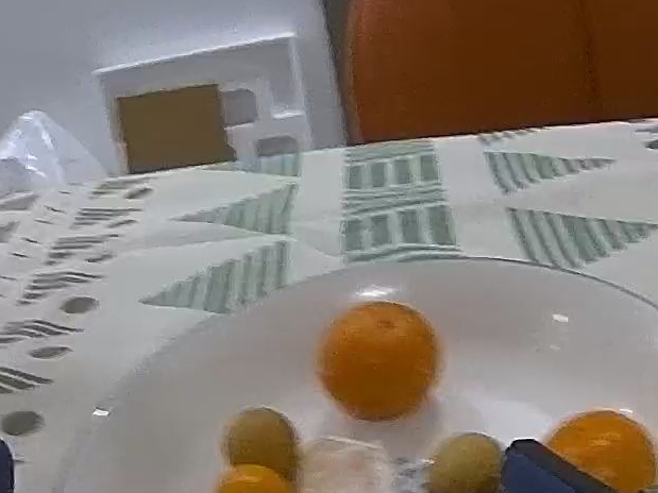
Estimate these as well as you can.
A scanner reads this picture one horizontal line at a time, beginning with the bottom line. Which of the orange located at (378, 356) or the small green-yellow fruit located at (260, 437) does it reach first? The small green-yellow fruit
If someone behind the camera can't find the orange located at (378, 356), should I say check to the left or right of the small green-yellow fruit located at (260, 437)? Right
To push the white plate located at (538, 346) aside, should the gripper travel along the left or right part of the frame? Right
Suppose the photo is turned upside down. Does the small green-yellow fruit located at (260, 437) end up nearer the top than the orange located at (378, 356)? Yes
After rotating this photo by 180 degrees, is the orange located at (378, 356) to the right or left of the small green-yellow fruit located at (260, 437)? Left
